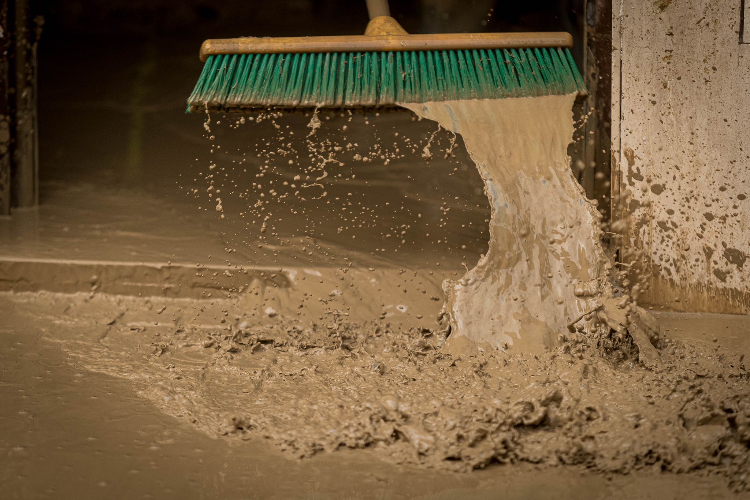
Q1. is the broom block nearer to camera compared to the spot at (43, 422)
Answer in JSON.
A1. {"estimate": false}

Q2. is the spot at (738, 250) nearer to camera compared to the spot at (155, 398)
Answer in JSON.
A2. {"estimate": false}

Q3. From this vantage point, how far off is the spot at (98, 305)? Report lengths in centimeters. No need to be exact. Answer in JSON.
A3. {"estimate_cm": 141}

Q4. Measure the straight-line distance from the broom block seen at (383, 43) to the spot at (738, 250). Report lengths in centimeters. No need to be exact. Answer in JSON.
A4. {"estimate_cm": 55}

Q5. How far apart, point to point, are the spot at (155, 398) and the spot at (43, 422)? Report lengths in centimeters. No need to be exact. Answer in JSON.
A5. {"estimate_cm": 12}

